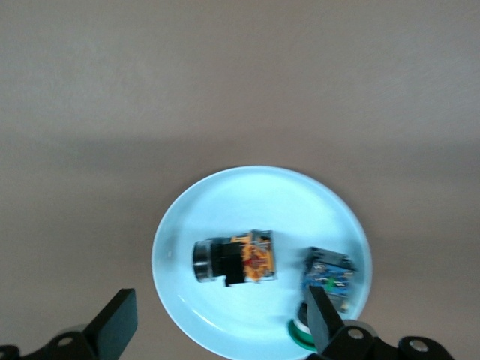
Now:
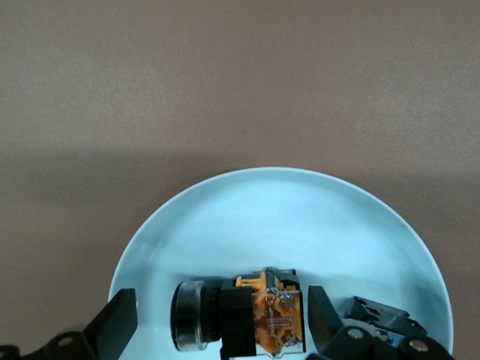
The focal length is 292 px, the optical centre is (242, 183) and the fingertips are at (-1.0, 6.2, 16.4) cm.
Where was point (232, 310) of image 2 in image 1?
[229, 256]
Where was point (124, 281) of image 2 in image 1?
[162, 237]
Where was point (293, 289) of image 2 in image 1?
[268, 241]
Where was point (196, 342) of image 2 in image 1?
[209, 276]
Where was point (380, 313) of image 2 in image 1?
[326, 255]
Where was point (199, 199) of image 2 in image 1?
[208, 185]
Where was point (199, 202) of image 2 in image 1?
[209, 188]
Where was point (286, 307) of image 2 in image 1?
[264, 252]
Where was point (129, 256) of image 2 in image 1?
[165, 221]
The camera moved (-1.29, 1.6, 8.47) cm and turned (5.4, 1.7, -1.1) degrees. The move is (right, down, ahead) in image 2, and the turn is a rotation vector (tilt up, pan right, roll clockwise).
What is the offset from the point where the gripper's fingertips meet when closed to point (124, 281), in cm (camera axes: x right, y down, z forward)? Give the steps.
Same point in image 1: (162, 237)
Lens distortion: small
With the camera's turn undone = (162, 237) rotated by (-5.4, -1.7, 1.1) degrees = (149, 265)
Shift in x = 149 - 124 = 25 px
Pixels from centre = 149 - 242 = -93 px
Depth = (focal length * move right - pixels from centre * move ahead) / shift = (292 * (-1.29) - (-93) * 8.47) / 25 = (-376.68 - (-787.71)) / 25 = 411.03 / 25 = 16.4 cm
Right of the camera = (x - centre x) * depth / focal length = (124 - 242) * 16.4 / 292 = -6.6 cm
Down from the camera = (y - centre y) * depth / focal length = (281 - 183) * 16.4 / 292 = 5.5 cm
From the fingertips = (right, down, depth) - fingertips = (-6.6, 5.5, 16.4) - (-1.0, 6.2, 16.4) = (-5.6, -0.7, 0.0) cm
Is that point where the fingertips would close? no
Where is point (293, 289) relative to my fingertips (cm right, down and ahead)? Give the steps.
Same point in image 1: (268, 241)
Lens distortion: small
With the camera's turn undone = (268, 241) rotated by (-5.4, -1.7, 1.1) degrees = (258, 271)
Shift in x = 258 - 293 = -35 px
Pixels from centre = 258 - 242 = 16 px
Depth = (focal length * move right - pixels from centre * move ahead) / shift = (292 * (-1.29) - 16 * 8.47) / (-35) = (-376.68 - 135.52) / (-35) = -512.2 / (-35) = 14.6 cm
Right of the camera = (x - centre x) * depth / focal length = (293 - 242) * 14.6 / 292 = 2.6 cm
Down from the camera = (y - centre y) * depth / focal length = (289 - 183) * 14.6 / 292 = 5.3 cm
From the fingertips = (right, down, depth) - fingertips = (2.6, 5.3, 14.6) - (-1.0, 6.2, 16.4) = (3.6, -0.9, -1.8) cm
Is that point where the fingertips would close? maybe
